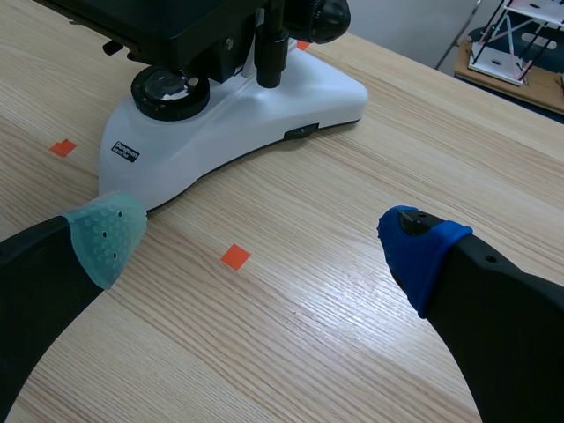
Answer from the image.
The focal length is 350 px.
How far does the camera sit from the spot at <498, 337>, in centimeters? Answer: 7.5
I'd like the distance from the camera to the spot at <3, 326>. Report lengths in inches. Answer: 3.0
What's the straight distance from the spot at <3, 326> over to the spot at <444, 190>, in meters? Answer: 0.387
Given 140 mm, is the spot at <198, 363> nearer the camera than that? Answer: No
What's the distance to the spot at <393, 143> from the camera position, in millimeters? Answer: 407
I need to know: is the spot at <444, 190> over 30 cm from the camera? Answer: Yes
